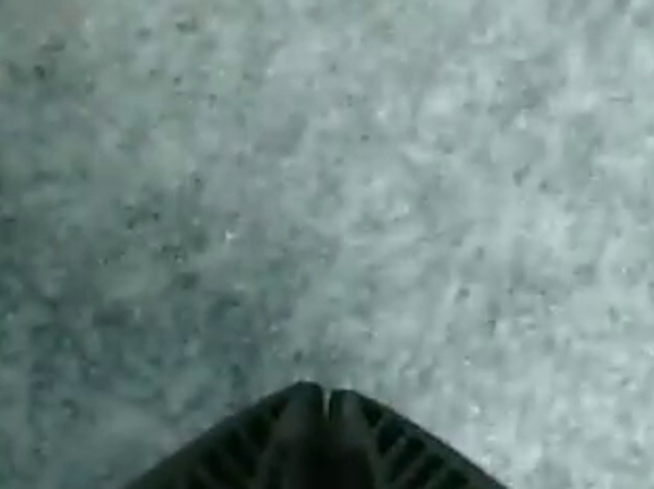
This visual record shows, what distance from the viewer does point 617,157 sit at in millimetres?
139

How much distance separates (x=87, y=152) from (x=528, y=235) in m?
0.064

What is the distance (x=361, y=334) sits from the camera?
0.135 m

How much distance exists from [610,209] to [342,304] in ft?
0.137

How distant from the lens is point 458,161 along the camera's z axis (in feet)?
0.454

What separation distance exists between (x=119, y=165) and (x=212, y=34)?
0.023 meters

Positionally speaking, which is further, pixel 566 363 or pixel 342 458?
pixel 566 363

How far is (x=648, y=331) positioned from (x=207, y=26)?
0.078 metres

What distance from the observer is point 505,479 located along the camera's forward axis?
13.1 centimetres

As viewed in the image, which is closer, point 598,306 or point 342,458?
point 342,458

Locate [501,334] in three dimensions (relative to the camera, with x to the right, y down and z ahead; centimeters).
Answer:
(2.5, 1.3, 13.5)

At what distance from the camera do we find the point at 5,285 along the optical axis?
0.135m

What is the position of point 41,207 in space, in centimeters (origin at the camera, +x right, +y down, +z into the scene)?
(-4.0, -0.5, 13.7)

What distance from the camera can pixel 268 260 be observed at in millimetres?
136

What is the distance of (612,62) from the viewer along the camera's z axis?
141mm

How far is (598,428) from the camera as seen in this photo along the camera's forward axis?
13.3cm

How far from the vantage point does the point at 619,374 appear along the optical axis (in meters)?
0.134

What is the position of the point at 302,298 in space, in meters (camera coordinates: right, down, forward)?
(-0.003, 0.008, 0.135)

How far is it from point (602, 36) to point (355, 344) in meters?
0.060

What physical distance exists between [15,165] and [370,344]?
0.056 meters

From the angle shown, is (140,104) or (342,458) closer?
(342,458)
